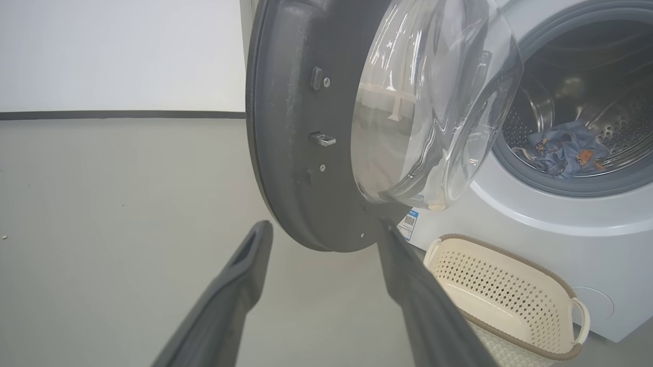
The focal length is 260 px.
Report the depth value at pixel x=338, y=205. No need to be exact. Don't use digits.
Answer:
Twenty-eight centimetres
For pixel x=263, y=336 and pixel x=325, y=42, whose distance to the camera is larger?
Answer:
Pixel x=263, y=336
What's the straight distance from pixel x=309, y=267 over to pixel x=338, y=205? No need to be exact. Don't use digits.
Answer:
Forty-five centimetres
